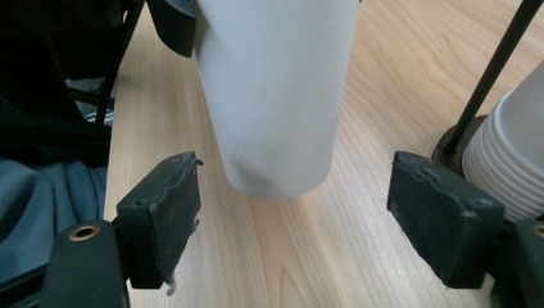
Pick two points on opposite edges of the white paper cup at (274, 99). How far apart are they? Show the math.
True size ≈ 5.2 cm
Endpoints: (207, 99), (341, 99)
Size in pixels = 341 − 207 = 134 px
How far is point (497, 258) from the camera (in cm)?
6.1
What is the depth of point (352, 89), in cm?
25.9
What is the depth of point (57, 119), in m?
0.284
